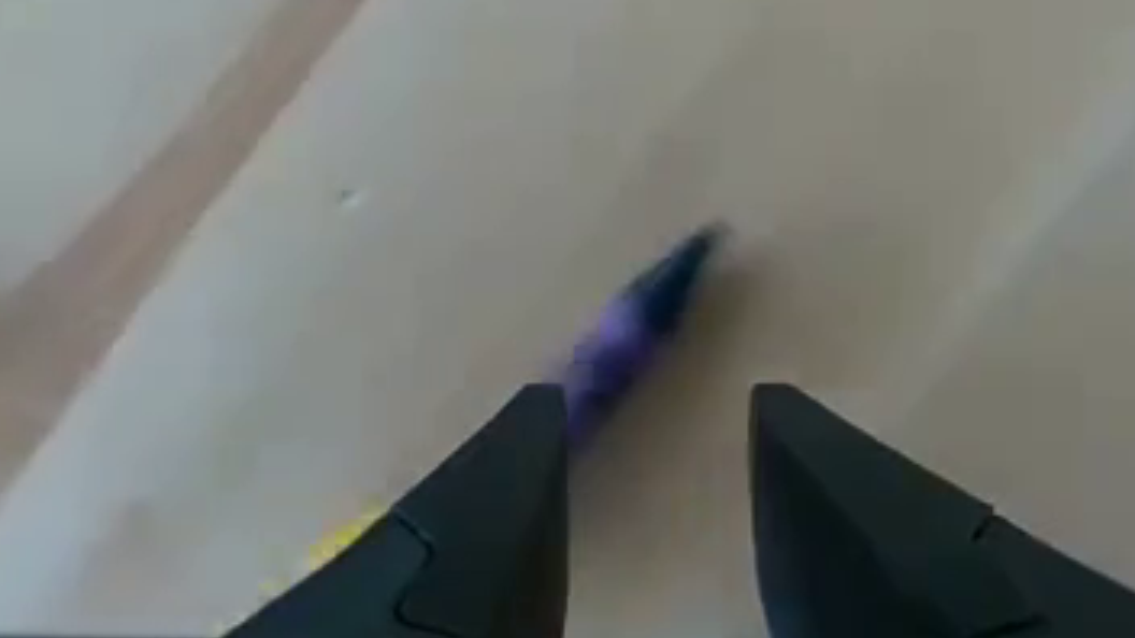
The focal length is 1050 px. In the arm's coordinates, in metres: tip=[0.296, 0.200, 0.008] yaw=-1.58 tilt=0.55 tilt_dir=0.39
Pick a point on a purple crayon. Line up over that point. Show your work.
Purple crayon: pixel (640, 323)
Spot straight below the gripper: (693, 435)
Offset right in the picture ≈ -0.006 m
Offset up in the picture ≈ 0.014 m
Picture right, in the arm's axes = (cos(yaw), sin(yaw)) = (cos(-1.58), sin(-1.58)) = (-0.009, -1.000)
Picture up, in the arm's axes = (-sin(yaw), cos(yaw)) = (1.000, -0.009)
Move = offset right * picture right + offset up * picture up = -0.006 * (-0.009, -1.000) + 0.014 * (1.000, -0.009) = (0.014, 0.006) m
Target = tip + move = (0.296, 0.200) + (0.014, 0.006) = (0.310, 0.206) m
Distance to move = sqrt(0.014^2 + 0.006^2) = 0.015 m
Already lined up (within 0.02 m)? 0.015 < 0.02, so yes
